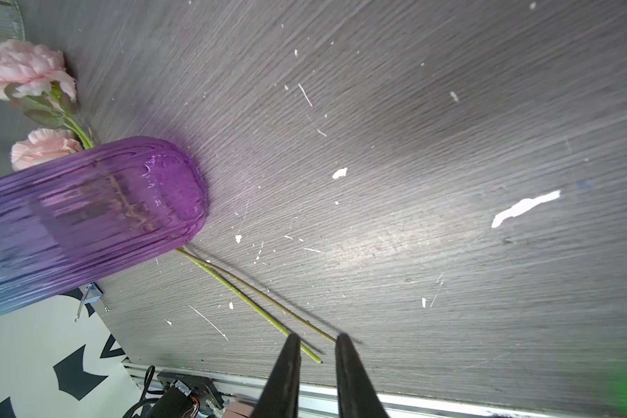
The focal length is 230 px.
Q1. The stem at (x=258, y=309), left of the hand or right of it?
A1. left

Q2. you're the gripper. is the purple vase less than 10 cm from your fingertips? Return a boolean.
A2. false

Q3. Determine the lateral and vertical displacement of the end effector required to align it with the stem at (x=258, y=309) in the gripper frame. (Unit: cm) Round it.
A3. left: 7 cm and down: 13 cm

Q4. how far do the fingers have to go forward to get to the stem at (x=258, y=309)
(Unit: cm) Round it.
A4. 14 cm

